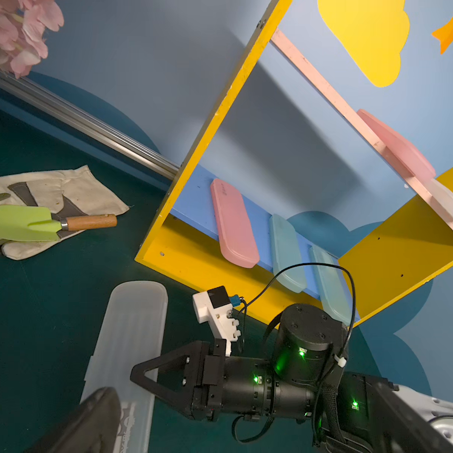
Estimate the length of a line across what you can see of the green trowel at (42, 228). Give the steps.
Actual span: about 5.6 cm
Endpoints: (42, 241), (44, 207)
Apparent span = sqrt((44 - 42)^2 + (241 - 207)^2) = 34 px
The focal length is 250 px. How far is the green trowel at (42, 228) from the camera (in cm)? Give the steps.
Distance = focal length * actual span / apparent span = 250 * 5.6 / 34 = 41.2 cm
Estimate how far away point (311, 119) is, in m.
0.626
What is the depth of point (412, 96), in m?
0.621
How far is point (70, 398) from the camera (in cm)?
31.0
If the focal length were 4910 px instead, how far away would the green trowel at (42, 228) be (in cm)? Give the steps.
Distance = focal length * actual span / apparent span = 4910 * 5.6 / 34 = 808.7 cm
